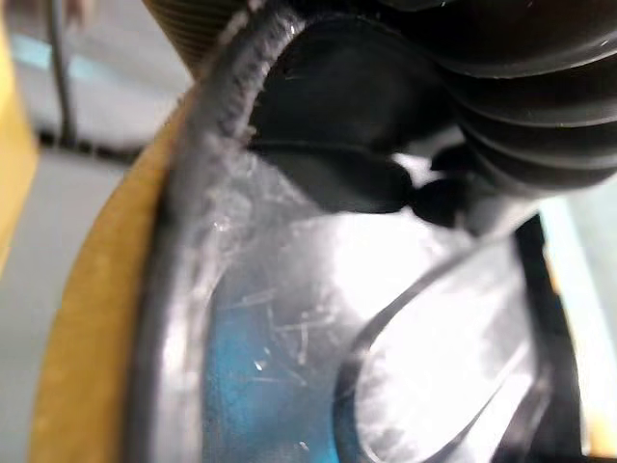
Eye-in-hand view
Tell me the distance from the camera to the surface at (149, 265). About 0.039m.
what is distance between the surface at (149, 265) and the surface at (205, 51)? About 0.070m.
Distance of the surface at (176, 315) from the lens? 0.038m or so.
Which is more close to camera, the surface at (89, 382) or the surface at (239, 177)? Should be the surface at (89, 382).
